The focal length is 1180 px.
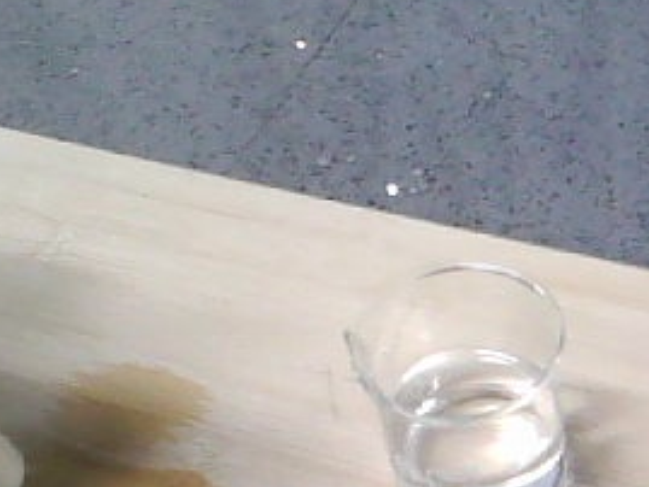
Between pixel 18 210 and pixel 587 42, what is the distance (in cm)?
22.4

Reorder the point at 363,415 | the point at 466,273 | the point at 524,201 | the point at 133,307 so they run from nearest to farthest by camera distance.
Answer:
the point at 466,273
the point at 363,415
the point at 133,307
the point at 524,201

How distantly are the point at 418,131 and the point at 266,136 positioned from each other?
5.9 cm

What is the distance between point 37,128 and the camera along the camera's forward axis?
1.616 feet

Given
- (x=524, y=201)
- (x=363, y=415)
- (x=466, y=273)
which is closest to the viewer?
(x=466, y=273)

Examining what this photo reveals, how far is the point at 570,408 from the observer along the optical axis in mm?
322

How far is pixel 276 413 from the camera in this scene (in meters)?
0.342

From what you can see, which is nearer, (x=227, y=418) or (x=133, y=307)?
(x=227, y=418)

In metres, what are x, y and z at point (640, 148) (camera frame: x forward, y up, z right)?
(0.419, 0.035, 0.114)

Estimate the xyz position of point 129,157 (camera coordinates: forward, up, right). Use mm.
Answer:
(439, 30, -68)

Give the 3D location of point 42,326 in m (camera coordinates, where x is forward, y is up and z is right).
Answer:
(0.386, -0.026, -0.086)

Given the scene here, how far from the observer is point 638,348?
0.331 m

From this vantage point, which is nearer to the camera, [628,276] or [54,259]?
[628,276]

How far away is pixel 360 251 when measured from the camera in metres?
0.383

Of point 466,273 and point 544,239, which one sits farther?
point 544,239

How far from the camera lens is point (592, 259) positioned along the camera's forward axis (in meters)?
0.360

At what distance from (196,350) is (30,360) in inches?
2.00

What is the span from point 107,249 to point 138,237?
11mm

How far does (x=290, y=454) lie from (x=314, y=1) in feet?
0.833

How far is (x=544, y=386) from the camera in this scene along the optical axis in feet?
0.845

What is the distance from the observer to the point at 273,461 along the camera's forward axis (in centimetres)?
33.0

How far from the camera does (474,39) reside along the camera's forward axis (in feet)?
1.591

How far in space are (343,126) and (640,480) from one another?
0.207 metres
